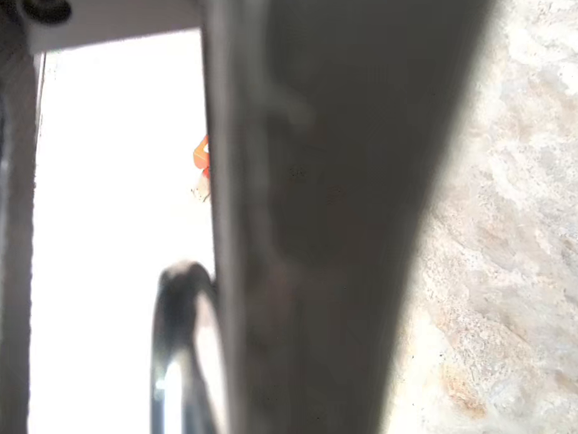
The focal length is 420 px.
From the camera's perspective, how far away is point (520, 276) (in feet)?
1.124

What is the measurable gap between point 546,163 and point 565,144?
21 mm

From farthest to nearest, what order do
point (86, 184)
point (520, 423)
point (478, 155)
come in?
1. point (478, 155)
2. point (86, 184)
3. point (520, 423)

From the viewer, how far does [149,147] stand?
0.351 m

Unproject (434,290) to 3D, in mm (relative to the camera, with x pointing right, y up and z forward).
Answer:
(97, -50, 332)

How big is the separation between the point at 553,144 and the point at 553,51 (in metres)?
0.081

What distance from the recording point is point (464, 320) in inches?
12.85

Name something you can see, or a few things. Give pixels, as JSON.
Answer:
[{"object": "steel shackle", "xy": [185, 397]}]

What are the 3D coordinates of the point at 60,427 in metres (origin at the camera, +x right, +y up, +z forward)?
(-0.162, -0.140, 0.264)

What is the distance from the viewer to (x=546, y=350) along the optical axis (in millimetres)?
326

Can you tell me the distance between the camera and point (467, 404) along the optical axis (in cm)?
30.7

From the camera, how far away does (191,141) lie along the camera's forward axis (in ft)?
1.169

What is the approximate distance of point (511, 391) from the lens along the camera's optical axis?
0.314 m

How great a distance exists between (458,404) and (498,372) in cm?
3.3

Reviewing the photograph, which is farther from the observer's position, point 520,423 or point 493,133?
point 493,133

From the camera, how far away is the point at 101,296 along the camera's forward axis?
301 millimetres

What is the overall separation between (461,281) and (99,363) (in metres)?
0.266

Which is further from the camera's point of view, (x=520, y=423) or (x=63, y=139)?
(x=63, y=139)
